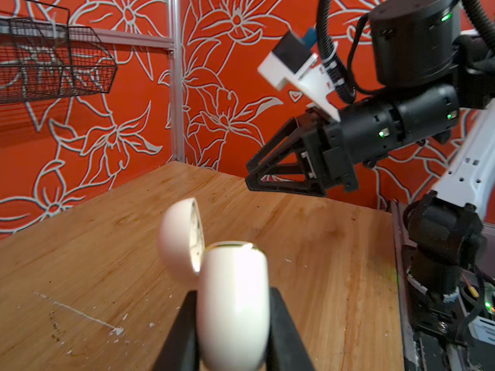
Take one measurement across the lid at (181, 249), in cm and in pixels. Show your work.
True span ≈ 2.8 cm
Opposite edges: (174, 203), (187, 286)
Span in pixels = sqrt((187 - 174)^2 + (286 - 203)^2) = 84 px
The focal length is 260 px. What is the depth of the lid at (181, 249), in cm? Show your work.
Depth = focal length * true span / span in pixels = 260 * 2.8 / 84 = 8.7 cm
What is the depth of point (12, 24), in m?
0.49
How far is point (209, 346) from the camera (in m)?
0.07
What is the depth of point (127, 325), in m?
0.36
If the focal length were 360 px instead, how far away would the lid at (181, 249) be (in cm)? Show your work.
Depth = focal length * true span / span in pixels = 360 * 2.8 / 84 = 12.0 cm
